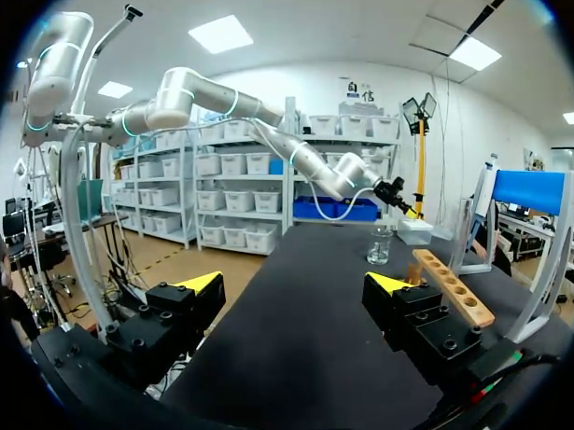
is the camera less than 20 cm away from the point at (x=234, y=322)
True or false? False
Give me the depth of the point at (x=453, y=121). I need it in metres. That's 1.814 m.
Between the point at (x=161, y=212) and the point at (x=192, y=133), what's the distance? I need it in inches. 57.6 in
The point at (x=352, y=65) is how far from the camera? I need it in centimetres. The point at (x=352, y=65) sits about 201.0 cm away.
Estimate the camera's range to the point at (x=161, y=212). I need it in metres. 2.810 m or so.
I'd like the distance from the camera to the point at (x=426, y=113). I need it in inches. Estimated at 53.3 in.
